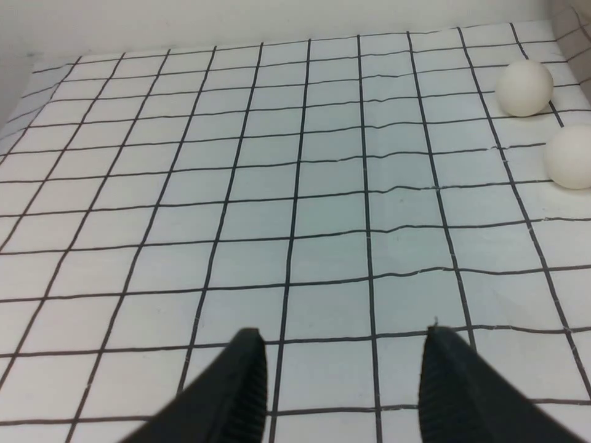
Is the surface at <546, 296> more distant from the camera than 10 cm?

yep

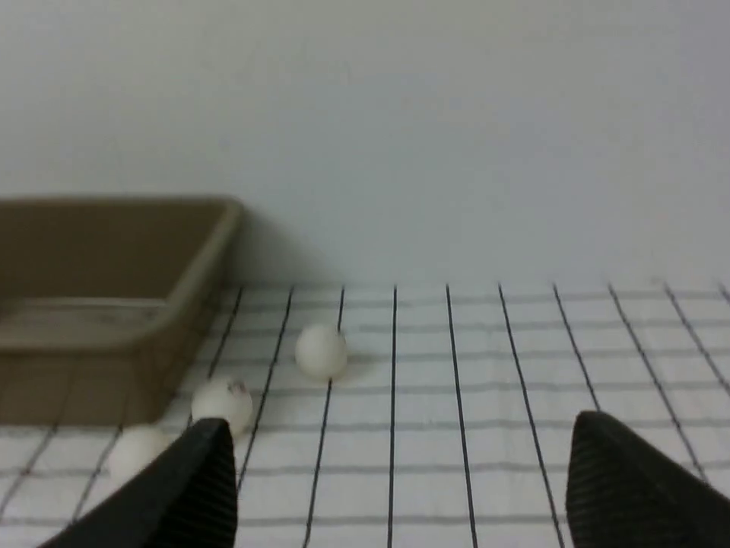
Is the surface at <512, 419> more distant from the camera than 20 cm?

yep

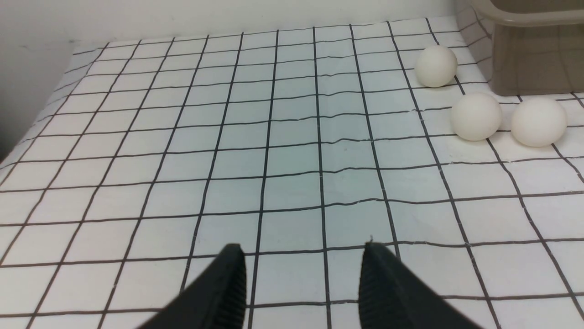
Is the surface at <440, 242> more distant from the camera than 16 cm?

yep

